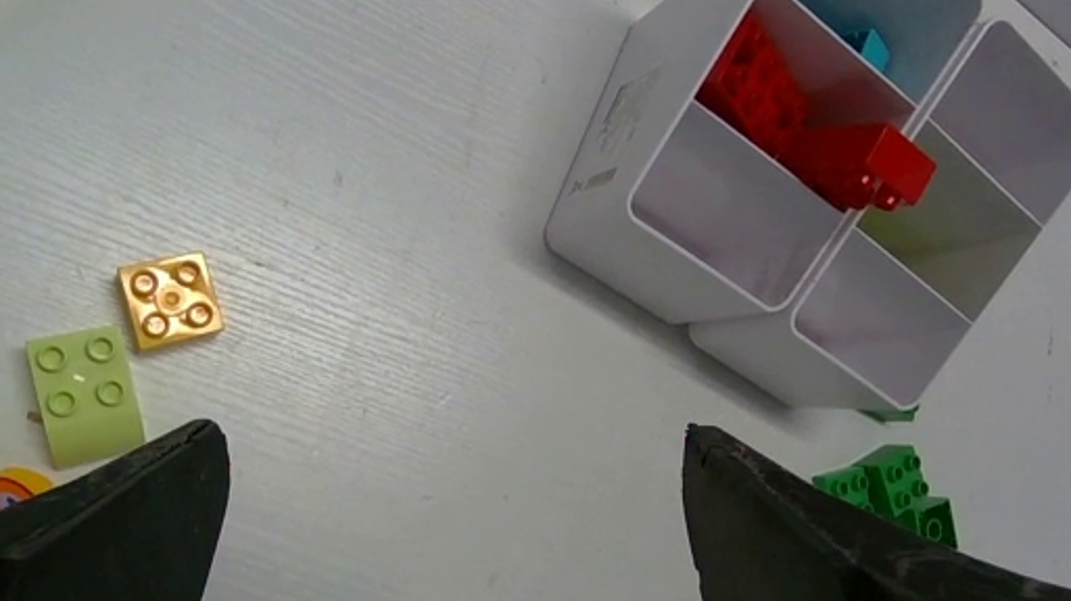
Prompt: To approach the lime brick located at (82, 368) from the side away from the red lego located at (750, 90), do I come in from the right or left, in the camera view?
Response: left

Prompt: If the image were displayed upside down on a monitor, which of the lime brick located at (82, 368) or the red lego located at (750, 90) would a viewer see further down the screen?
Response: the red lego

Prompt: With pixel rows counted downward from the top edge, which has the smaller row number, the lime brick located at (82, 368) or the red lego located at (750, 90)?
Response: the red lego

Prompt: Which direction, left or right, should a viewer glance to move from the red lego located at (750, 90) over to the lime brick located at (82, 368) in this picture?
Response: left

